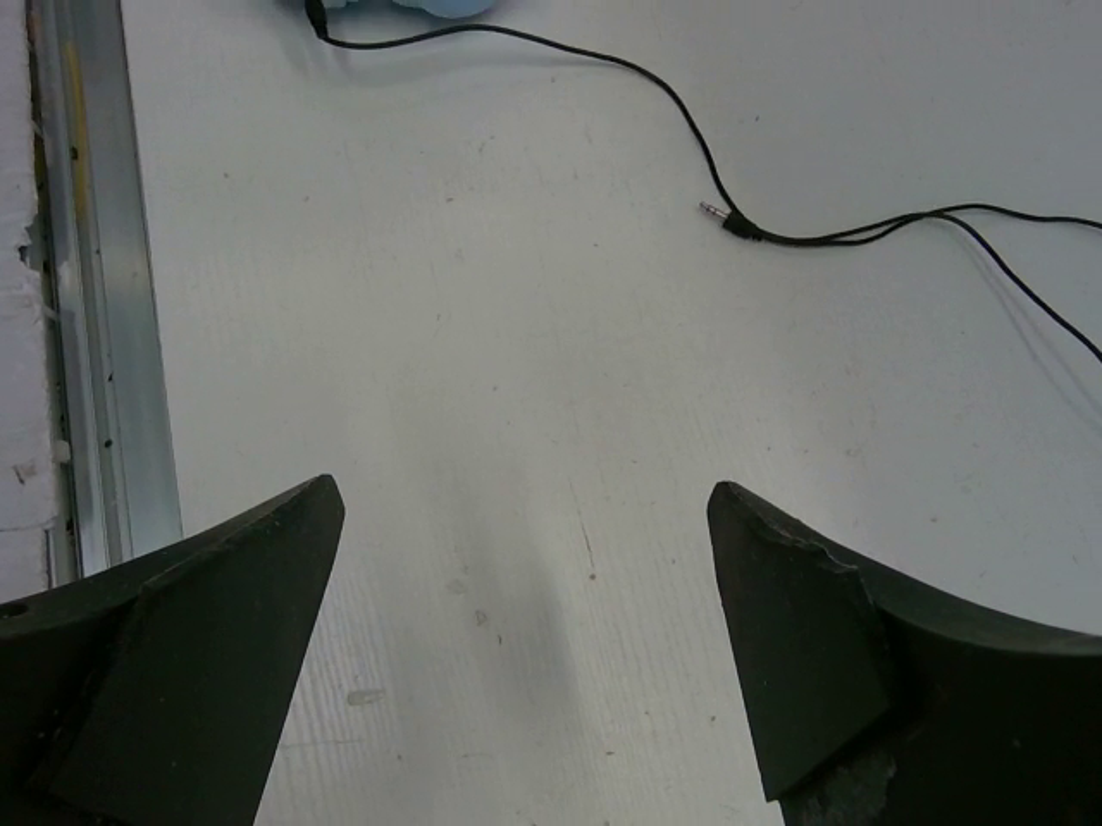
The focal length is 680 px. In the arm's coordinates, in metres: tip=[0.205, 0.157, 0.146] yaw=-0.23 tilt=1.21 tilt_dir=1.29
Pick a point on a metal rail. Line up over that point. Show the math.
Metal rail: pixel (104, 310)
Going straight down, the gripper lands at: (489, 563)
Gap right in the image ≈ -0.169 m
Gap up in the image ≈ 0.102 m
Image right, in the arm's axes = (cos(yaw), sin(yaw)) = (cos(-0.23), sin(-0.23)) = (0.974, -0.228)
Image up, in the arm's axes = (-sin(yaw), cos(yaw)) = (0.228, 0.974)
Move = gap right · image right + gap up · image up = -0.169 · (0.974, -0.228) + 0.102 · (0.228, 0.974) = (-0.141, 0.138) m
New position = tip + move = (0.205, 0.157) + (-0.141, 0.138) = (0.064, 0.295) m
Length of the move = √((-0.141)² + 0.138²) = 0.197 m
Lined up already (within 0.02 m)? 0.197 ≥ 0.02, so no
